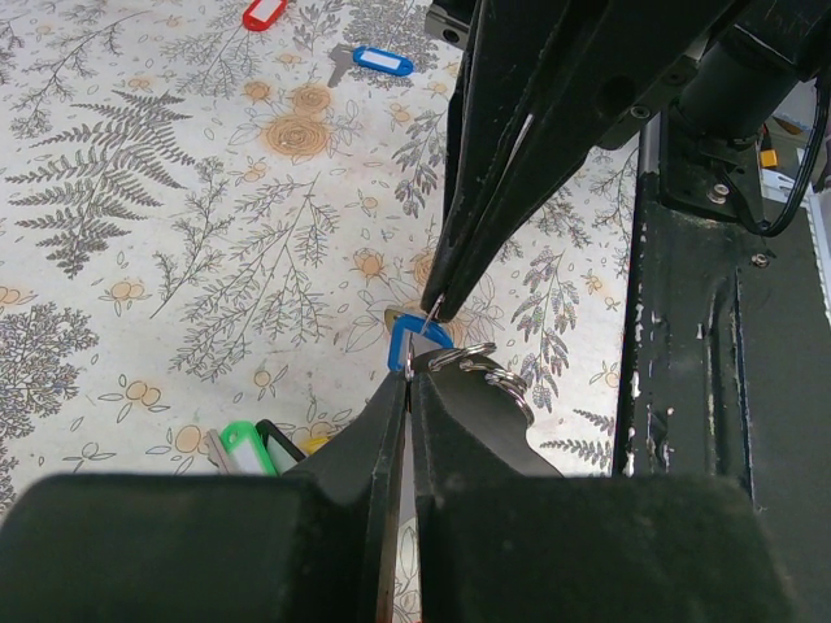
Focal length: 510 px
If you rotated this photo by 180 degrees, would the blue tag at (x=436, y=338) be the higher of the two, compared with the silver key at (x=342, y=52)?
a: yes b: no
a
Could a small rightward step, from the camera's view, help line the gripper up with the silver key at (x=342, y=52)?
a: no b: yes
a
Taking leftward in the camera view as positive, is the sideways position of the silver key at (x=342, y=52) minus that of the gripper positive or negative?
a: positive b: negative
a
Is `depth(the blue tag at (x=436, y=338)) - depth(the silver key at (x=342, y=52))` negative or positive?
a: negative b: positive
a
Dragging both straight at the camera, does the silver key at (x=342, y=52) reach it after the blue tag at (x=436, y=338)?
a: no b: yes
b
